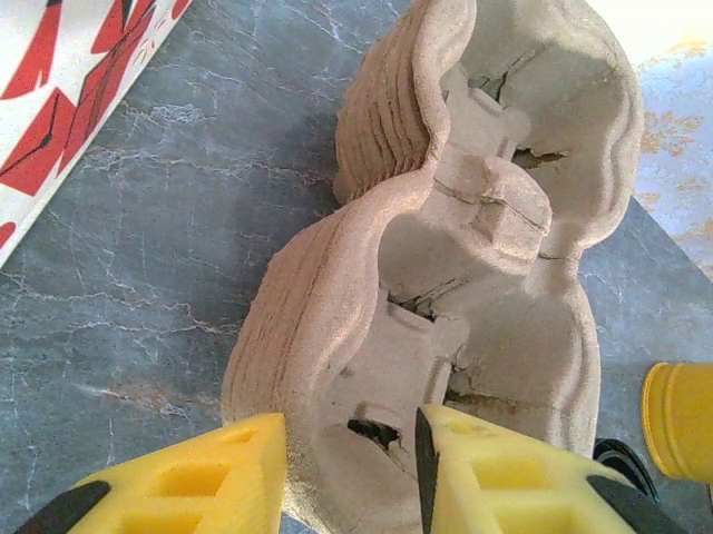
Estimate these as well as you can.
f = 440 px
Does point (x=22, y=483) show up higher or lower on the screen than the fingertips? Point (x=22, y=483) is lower in the 2D image.
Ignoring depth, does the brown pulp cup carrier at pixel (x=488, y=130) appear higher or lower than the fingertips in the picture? The brown pulp cup carrier at pixel (x=488, y=130) is higher in the picture.
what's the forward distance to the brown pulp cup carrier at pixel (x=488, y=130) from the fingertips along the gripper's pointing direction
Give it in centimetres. I'd say 14.1 centimeters.
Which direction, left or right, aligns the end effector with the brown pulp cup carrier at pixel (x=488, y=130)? Looks like right.
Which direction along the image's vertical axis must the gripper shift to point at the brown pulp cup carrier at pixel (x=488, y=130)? It's up.
